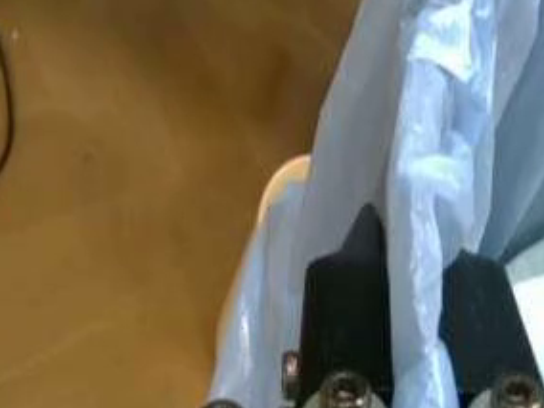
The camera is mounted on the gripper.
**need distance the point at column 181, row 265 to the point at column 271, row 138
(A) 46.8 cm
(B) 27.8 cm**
B

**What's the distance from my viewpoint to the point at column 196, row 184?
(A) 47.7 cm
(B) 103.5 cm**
B

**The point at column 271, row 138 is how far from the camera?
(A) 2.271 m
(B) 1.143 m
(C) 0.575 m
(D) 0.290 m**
B

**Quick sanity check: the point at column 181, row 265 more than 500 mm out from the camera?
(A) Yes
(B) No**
A

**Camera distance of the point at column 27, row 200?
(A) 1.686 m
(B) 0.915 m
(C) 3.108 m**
B

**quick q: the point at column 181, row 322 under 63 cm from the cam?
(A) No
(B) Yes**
A

